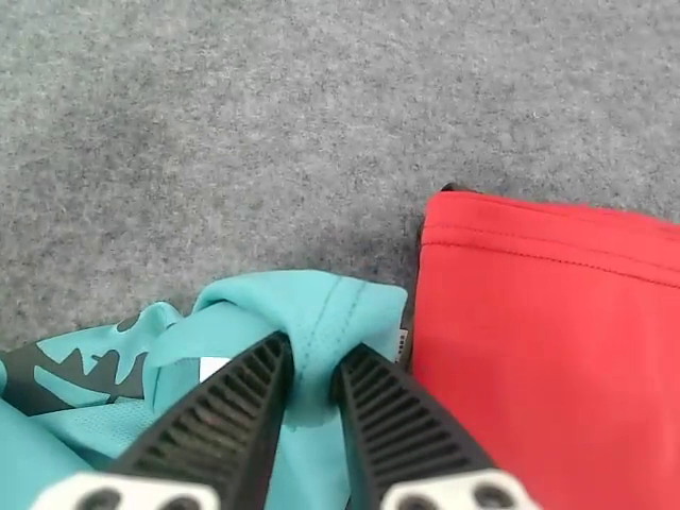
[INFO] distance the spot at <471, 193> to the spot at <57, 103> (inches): 8.3
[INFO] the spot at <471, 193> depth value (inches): 6.9
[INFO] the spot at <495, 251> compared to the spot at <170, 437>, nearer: spot at <170, 437>
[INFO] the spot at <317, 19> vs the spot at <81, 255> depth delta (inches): 2.0
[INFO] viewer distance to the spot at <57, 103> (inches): 9.6
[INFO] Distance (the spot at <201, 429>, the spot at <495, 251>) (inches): 4.6
